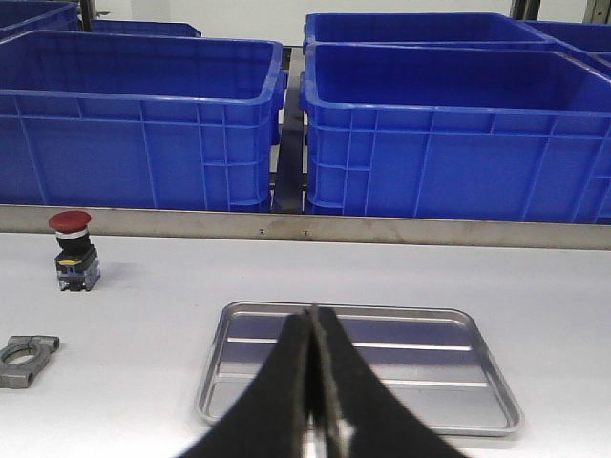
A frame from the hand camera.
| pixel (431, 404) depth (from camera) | 34.5 cm |
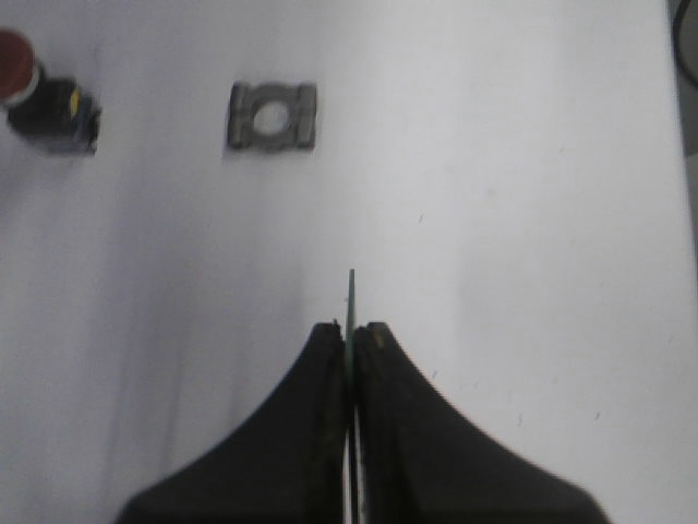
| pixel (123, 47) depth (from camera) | 33.9 cm |
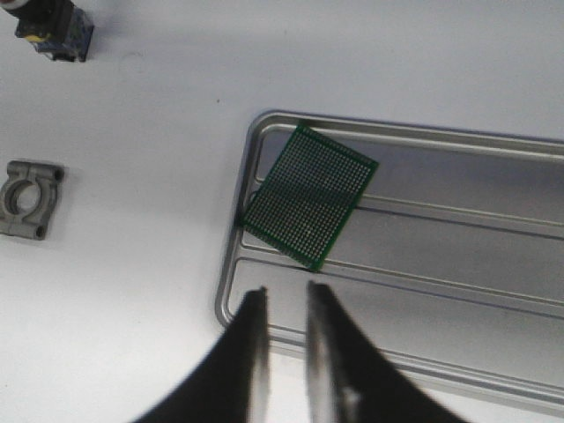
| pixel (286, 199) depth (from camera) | 26.9 cm |
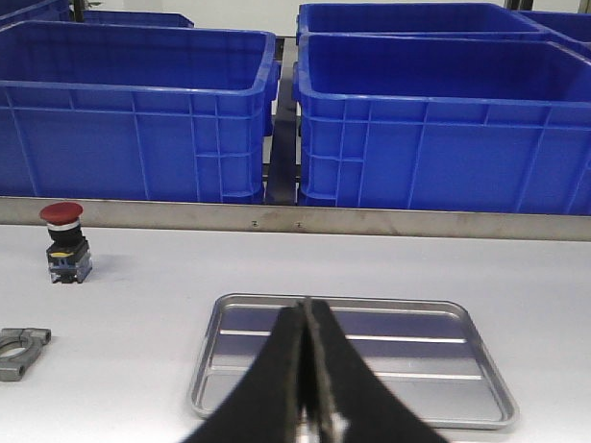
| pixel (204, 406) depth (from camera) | 33.7 cm |
